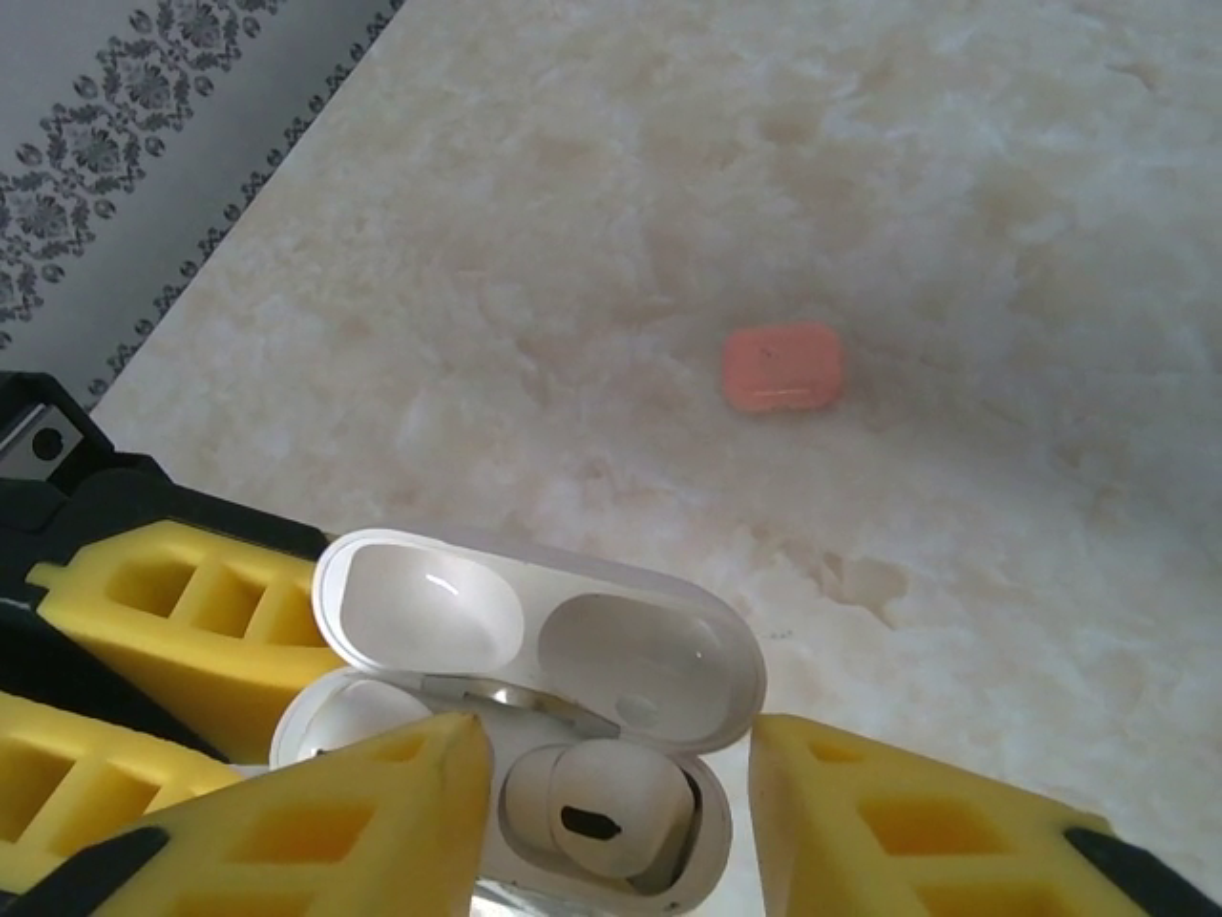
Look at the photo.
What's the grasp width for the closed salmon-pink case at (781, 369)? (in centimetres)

To fit around the closed salmon-pink case at (781, 369), the fingers should spread 5.9 cm.

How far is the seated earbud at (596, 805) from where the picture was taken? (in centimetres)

The distance between the lens and the seated earbud at (596, 805) is 9.0 cm.

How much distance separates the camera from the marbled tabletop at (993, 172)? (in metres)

Looking through the camera, the marbled tabletop at (993, 172) is about 0.397 m away.

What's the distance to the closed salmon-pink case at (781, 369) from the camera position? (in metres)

Along the camera's viewing axis, the closed salmon-pink case at (781, 369) is 0.373 m out.

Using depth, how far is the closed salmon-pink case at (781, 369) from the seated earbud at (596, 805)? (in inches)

The estimated distance from the seated earbud at (596, 805) to the closed salmon-pink case at (781, 369) is 12.2 in.

